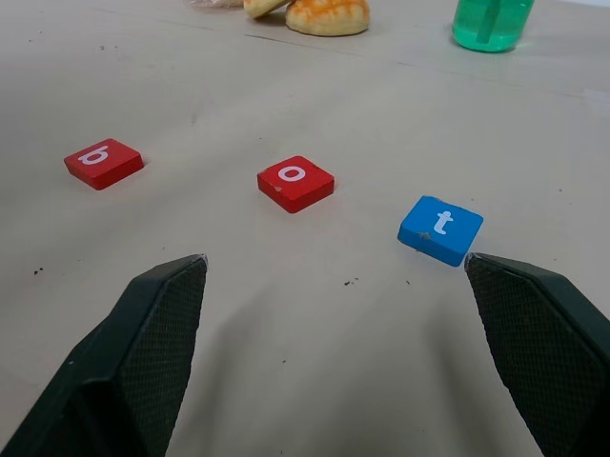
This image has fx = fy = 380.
pixel (272, 402) distance to camera (centimeters): 11.4
pixel (348, 347) depth (from camera) (centimeters): 12.7
greater camera distance (pixel (361, 351), pixel (473, 36)): pixel (473, 36)
distance camera to pixel (527, 29) (centimeters): 38.7
camera range to pixel (364, 437) (centimeters): 10.6
d(pixel (329, 373), pixel (473, 36)) (centimeters): 34.9
